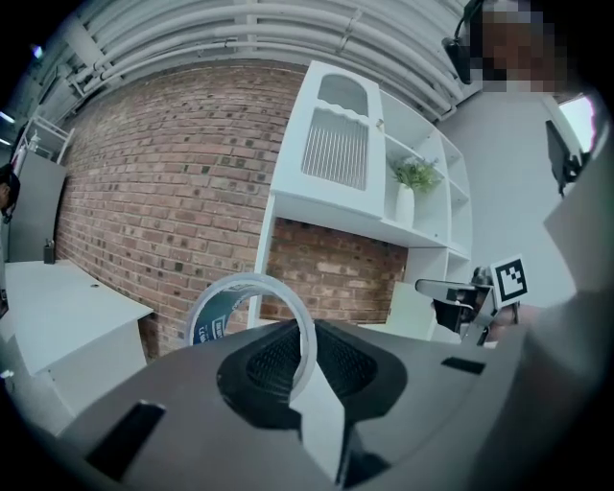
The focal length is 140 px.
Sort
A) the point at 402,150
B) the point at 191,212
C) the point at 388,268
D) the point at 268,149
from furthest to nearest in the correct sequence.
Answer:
the point at 388,268
the point at 268,149
the point at 191,212
the point at 402,150

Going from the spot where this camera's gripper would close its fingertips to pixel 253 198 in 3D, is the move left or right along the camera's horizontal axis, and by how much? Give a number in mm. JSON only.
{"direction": "left", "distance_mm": 248}

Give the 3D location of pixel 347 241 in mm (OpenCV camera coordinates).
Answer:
(208, -32, 712)

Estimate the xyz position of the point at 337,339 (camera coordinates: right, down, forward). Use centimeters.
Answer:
(1.9, 5.8, 8.0)

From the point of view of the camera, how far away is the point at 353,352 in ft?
0.217

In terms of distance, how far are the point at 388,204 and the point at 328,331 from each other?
2.232 feet

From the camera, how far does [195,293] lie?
568 millimetres

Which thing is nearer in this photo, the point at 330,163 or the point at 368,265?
the point at 330,163

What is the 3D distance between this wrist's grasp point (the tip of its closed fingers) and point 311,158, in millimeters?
363

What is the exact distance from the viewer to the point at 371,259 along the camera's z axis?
74.3 cm

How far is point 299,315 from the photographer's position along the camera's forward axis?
0.097 m

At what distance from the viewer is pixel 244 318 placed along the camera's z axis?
0.614 meters

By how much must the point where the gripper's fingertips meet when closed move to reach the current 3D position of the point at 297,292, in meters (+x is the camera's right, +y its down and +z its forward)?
(-0.047, 0.161, 0.555)

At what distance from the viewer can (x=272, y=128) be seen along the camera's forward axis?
63.7cm

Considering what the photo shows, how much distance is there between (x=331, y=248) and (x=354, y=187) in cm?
37.5

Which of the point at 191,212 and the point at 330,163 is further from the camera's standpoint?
the point at 191,212

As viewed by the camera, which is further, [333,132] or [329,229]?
[329,229]

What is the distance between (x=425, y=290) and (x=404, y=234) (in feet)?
1.075

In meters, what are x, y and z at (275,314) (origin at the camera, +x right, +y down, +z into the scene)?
(-0.144, 0.316, 0.644)

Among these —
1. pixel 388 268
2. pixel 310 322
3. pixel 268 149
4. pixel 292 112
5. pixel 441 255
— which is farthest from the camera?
pixel 388 268

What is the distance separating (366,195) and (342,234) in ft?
1.161

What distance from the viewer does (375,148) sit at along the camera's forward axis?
0.371 m

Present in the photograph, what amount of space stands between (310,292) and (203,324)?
60.9cm

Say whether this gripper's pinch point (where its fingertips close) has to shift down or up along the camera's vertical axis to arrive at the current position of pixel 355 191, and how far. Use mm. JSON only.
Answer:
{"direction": "up", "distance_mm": 201}

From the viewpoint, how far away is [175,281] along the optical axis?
0.546 meters

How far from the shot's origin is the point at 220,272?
595 mm

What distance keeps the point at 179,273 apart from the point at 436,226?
1.209 meters
